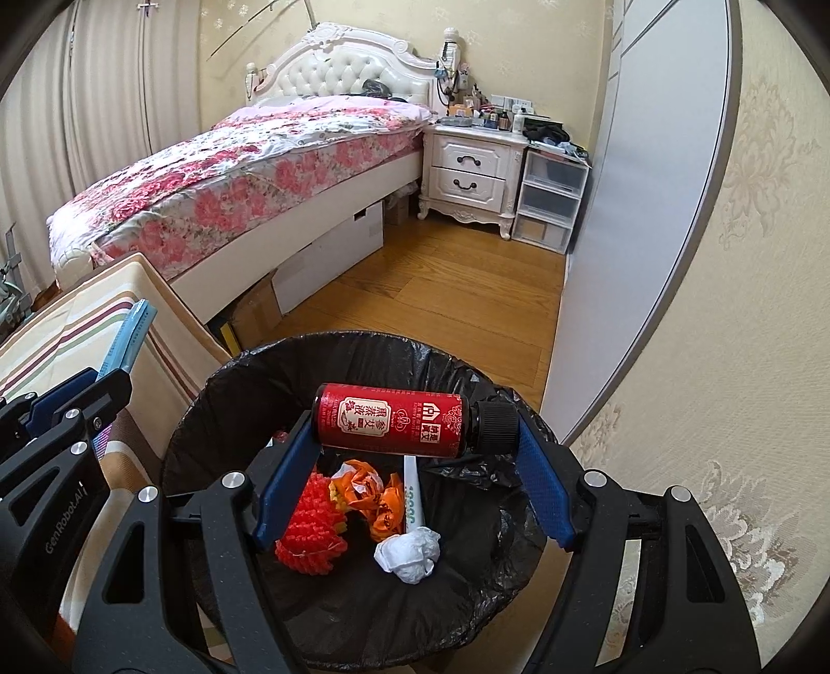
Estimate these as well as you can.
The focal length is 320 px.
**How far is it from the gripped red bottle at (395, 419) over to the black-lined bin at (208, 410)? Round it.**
about 22 centimeters

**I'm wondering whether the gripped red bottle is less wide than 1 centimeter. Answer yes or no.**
no

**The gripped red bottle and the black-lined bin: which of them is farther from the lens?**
the black-lined bin

